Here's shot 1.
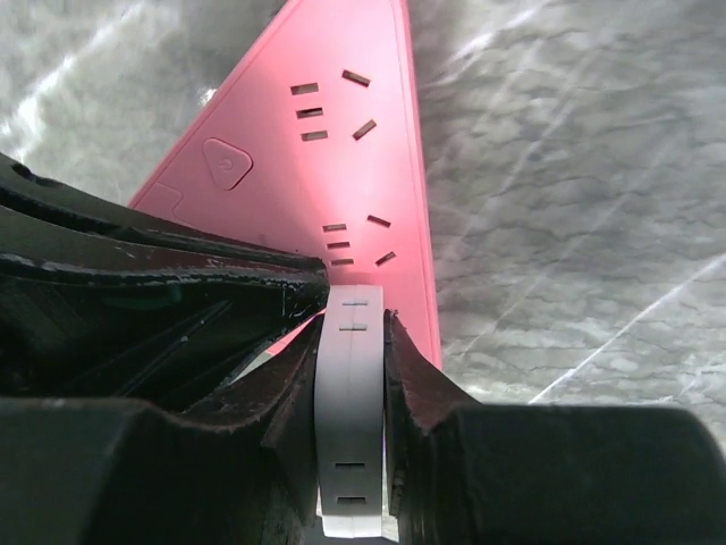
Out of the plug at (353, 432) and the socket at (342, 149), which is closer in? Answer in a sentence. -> The plug is closest.
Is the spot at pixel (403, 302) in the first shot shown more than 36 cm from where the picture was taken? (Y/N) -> N
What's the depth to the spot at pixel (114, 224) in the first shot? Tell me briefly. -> 10.1 cm from the camera.
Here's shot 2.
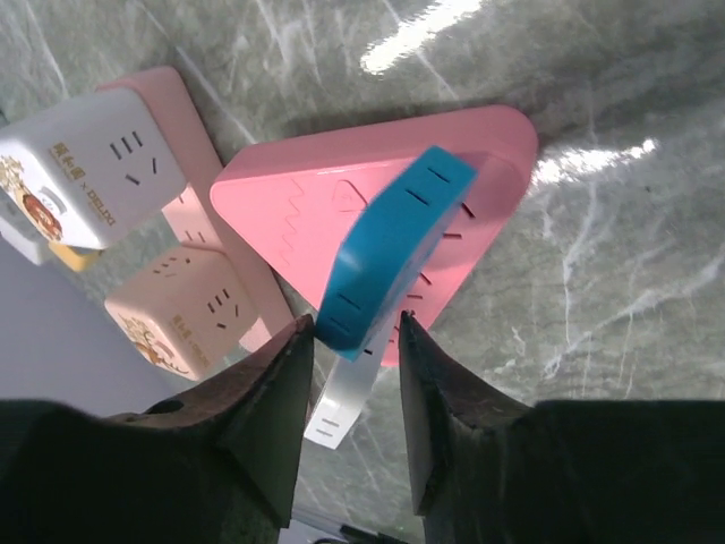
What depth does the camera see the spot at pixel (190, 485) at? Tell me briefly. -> Somewhere near 5.6 cm.
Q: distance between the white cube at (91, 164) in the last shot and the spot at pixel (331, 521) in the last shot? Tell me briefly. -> Roughly 63.8 cm in a straight line.
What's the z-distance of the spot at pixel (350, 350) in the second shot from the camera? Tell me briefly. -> Somewhere near 13.7 cm.
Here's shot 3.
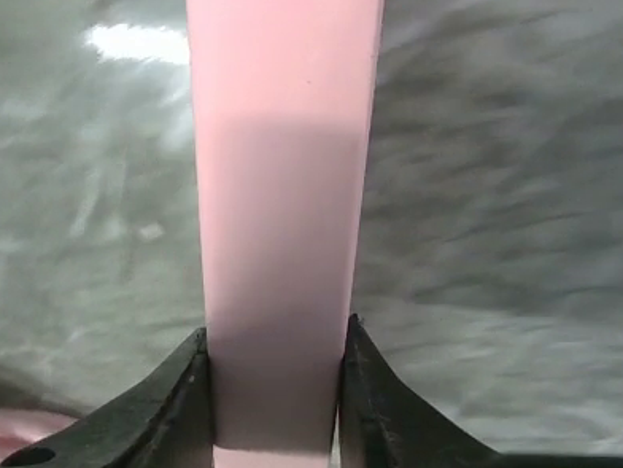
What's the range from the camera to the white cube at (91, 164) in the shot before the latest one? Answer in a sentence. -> Its depth is about 19.1 cm.
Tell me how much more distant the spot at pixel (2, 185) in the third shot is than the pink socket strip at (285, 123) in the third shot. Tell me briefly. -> About 6.6 cm further away.
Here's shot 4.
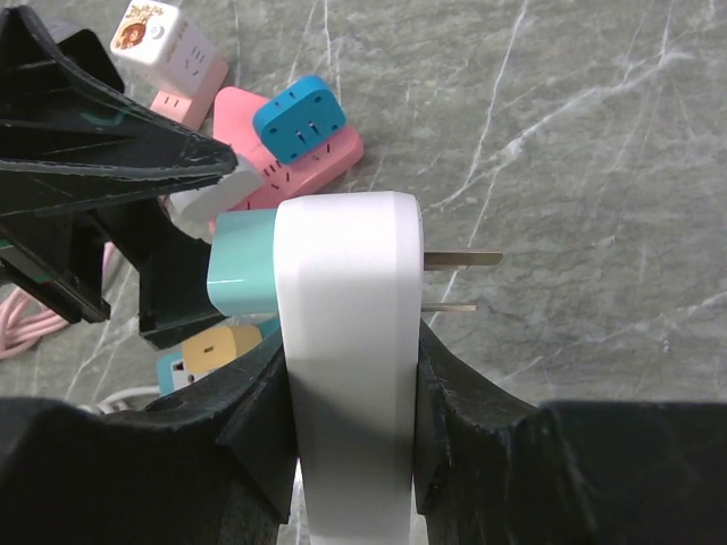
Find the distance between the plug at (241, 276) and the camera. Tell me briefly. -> Estimated at 17.0 cm.
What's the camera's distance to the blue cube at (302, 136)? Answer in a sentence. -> Its depth is about 34.9 cm.
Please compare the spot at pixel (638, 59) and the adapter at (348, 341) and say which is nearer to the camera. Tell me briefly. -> The adapter at (348, 341), I think.
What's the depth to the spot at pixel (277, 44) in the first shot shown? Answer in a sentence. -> The spot at pixel (277, 44) in the first shot shown sits about 11.3 cm away.
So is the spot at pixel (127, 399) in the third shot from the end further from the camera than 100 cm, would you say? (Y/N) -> N
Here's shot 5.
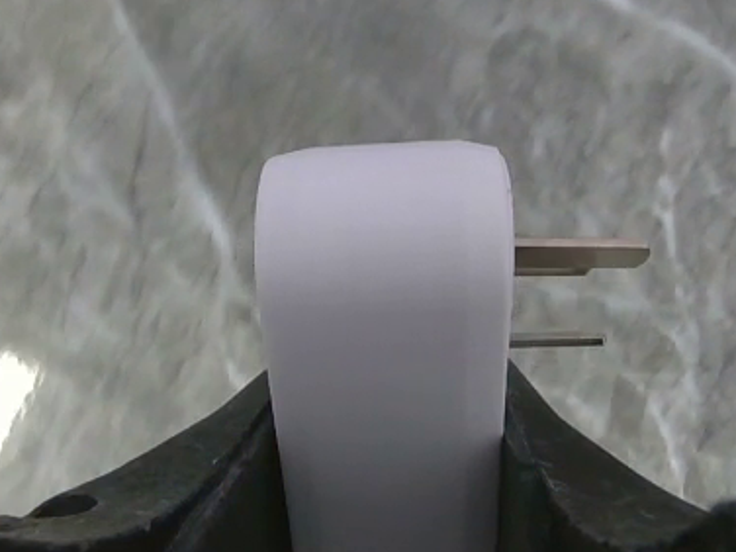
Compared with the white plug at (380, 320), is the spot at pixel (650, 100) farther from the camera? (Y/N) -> Y
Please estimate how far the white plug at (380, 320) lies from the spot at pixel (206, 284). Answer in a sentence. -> They're about 12.8 cm apart.
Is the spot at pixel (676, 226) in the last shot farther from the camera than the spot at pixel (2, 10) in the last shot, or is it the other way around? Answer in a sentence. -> The spot at pixel (676, 226) in the last shot sits farther back.
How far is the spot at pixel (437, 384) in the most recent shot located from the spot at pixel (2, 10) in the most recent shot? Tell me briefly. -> Looks like 16.0 cm.
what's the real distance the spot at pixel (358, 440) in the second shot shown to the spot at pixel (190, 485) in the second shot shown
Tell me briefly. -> Best guess: 38.4 cm.
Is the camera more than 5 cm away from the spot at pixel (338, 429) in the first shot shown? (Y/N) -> Y
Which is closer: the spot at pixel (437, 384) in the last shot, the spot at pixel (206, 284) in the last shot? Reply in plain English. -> Looks like the spot at pixel (437, 384) in the last shot.
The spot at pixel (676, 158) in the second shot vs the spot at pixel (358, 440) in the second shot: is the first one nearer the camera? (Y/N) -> Y
